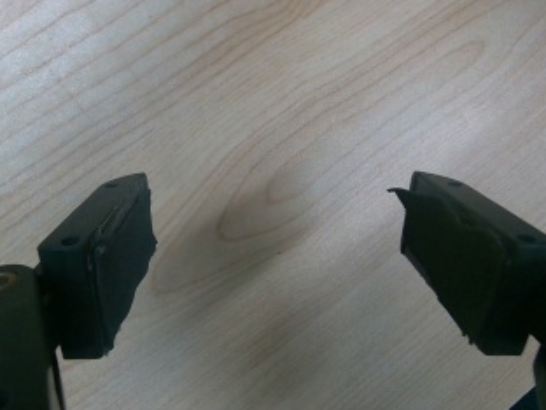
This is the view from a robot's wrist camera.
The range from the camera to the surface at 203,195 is 5.4 in.
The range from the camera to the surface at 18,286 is 2.6 in.
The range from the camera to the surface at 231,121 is 5.4 in.
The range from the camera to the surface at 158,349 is 5.3 in.
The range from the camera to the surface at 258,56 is 5.4 in.
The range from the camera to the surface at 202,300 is 5.4 in.
